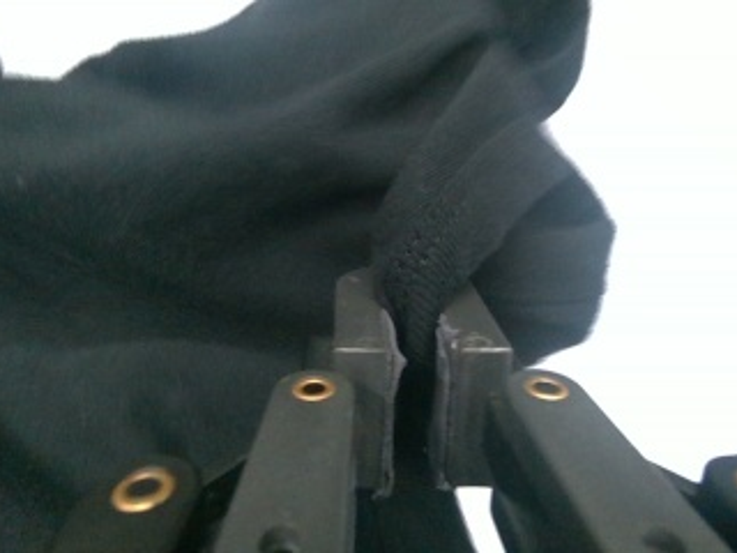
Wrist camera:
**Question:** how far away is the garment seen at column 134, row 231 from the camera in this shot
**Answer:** 15.4 centimetres

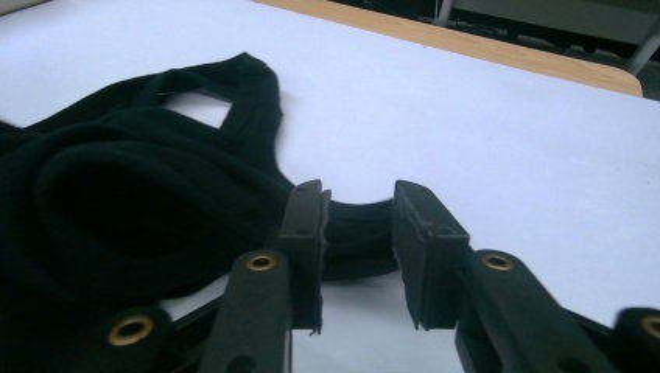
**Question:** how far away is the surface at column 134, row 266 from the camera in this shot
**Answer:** 15.0 centimetres

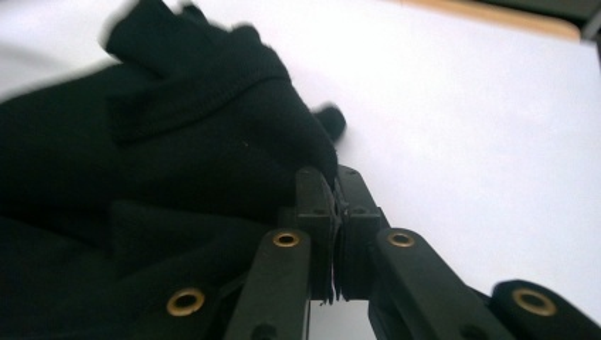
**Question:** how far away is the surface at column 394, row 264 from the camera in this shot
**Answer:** 6.2 centimetres

